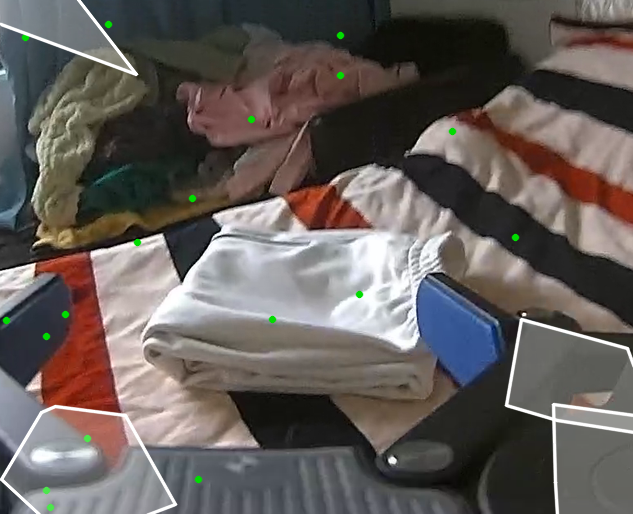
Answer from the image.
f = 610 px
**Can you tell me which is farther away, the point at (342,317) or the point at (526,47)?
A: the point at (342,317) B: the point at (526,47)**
B

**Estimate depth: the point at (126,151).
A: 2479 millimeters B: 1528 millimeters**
B

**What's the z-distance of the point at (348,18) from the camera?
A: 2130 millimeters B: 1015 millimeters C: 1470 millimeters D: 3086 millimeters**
A

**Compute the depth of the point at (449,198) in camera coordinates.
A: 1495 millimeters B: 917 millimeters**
B

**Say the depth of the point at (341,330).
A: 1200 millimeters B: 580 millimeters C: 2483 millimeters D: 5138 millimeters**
B

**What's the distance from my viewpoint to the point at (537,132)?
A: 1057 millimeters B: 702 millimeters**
A

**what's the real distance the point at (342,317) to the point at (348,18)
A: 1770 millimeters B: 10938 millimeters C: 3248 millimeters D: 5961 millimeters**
A

